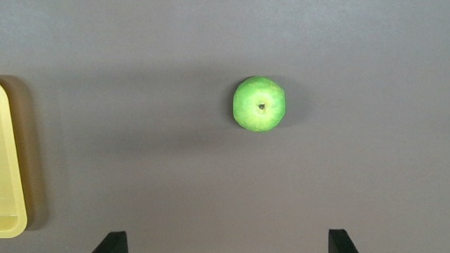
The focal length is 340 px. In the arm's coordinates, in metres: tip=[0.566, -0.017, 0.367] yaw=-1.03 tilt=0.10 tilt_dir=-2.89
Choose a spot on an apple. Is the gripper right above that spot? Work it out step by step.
Apple: pixel (259, 98)
Spot straight below the gripper: (246, 110)
Error right in the picture ~ 0.017 m
Error up in the picture ~ 0.015 m
Picture right, in the arm's axes = (cos(yaw), sin(yaw)) = (cos(-1.03), sin(-1.03)) = (0.515, -0.857)
Picture up, in the arm's axes = (-sin(yaw), cos(yaw)) = (0.857, 0.515)
Move = error right * picture right + error up * picture up = 0.017 * (0.515, -0.857) + 0.015 * (0.857, 0.515) = (0.022, -0.007) m
New position = tip + move = (0.566, -0.017) + (0.022, -0.007) = (0.588, -0.024) m
Length of the move = sqrt(0.022**2 + (-0.007)**2) = 0.023 m
Lined up (within 0.02 m)? 0.023 >= 0.02, so no
